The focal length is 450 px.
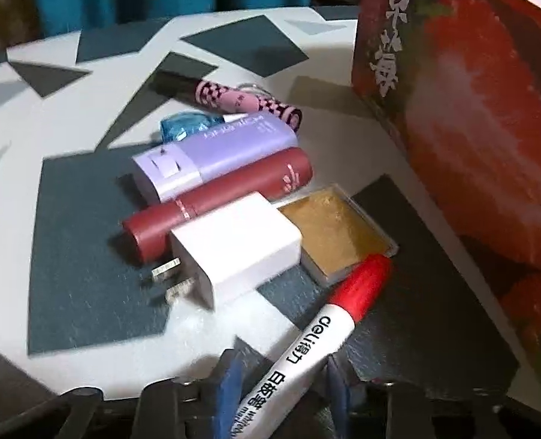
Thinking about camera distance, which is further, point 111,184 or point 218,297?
point 111,184

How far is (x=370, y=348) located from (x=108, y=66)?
1.052 feet

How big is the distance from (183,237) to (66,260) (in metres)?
0.067

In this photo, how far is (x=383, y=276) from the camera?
0.189m

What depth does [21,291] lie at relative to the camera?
0.188m

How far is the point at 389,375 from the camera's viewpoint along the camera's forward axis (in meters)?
0.166

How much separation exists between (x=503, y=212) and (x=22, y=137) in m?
0.303

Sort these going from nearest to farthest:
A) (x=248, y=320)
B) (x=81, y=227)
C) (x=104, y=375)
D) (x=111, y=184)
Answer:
(x=104, y=375) → (x=248, y=320) → (x=81, y=227) → (x=111, y=184)

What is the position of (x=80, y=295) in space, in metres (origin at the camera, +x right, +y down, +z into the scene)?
(-0.086, 0.033, 0.189)

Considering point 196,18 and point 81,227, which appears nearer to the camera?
point 81,227

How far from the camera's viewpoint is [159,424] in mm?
78

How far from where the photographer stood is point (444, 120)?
8.51 inches

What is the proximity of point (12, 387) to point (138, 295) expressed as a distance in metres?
0.070

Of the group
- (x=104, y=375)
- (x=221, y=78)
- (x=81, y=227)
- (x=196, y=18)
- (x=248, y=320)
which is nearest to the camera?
(x=104, y=375)

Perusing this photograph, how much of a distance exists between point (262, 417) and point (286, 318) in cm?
5.9

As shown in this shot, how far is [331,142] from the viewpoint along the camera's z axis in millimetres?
277

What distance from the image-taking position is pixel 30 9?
904 mm

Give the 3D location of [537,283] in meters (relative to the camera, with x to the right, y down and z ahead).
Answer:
(0.110, 0.025, 0.160)

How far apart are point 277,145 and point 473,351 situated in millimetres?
143

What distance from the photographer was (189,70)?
0.349m

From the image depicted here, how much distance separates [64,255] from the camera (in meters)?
0.206

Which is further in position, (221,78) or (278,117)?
(221,78)

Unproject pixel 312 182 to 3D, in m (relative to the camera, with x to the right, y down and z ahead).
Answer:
(0.023, -0.021, 0.249)
